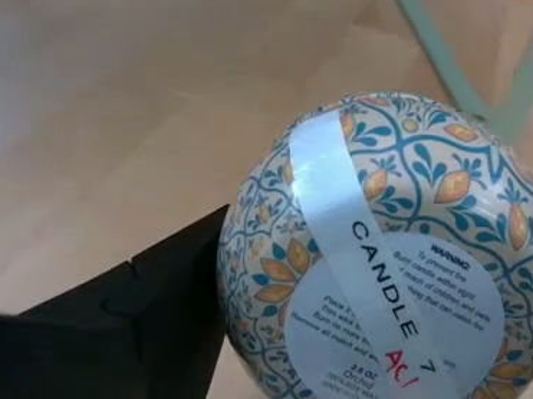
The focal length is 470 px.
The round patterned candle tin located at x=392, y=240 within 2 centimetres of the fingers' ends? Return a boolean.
False

